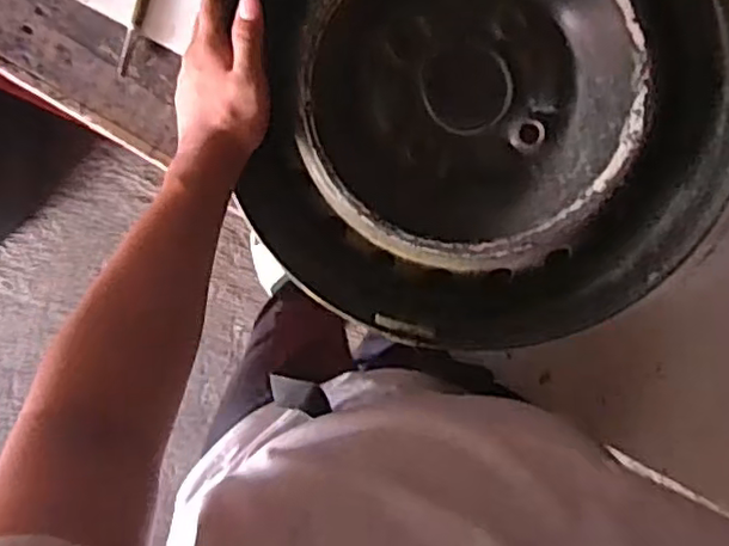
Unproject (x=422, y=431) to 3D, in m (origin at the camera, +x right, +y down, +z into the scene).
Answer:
(0.029, 0.084, 0.414)

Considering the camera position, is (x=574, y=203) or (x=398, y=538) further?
(x=574, y=203)

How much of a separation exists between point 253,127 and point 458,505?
0.287 meters

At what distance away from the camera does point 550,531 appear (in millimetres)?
327

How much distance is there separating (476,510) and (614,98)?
0.340 m

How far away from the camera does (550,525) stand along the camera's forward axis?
1.086 ft

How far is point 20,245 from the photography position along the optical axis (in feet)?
4.567

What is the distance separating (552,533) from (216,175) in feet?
0.961

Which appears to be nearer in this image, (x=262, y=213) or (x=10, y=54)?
(x=262, y=213)

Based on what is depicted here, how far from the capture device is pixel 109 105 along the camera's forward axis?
28.17 inches

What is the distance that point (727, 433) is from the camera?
29.23 inches

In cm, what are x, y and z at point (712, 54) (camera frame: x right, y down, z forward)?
(24.3, -15.7, 56.0)

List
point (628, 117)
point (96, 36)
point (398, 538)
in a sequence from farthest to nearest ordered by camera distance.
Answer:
1. point (96, 36)
2. point (628, 117)
3. point (398, 538)

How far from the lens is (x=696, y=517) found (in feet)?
1.170

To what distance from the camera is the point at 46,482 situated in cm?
36.2

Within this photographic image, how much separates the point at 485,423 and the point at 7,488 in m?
0.256

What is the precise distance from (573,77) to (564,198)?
91mm

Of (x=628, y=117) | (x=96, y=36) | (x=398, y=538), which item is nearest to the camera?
(x=398, y=538)

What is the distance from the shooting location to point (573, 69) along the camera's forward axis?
0.568 metres

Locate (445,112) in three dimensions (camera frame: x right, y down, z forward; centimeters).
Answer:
(5.9, -12.3, 57.6)

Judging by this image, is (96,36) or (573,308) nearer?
(573,308)

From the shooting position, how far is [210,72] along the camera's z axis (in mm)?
505

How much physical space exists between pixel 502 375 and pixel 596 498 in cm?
37.8
